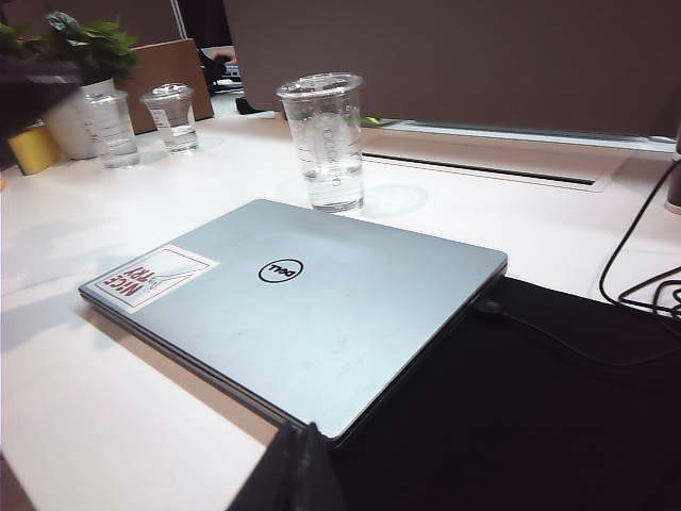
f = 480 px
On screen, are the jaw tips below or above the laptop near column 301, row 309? below
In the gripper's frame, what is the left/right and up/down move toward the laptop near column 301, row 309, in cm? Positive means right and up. -3.0, -14.8
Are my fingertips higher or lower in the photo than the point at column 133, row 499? higher
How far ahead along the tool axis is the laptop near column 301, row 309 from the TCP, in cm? 23.1
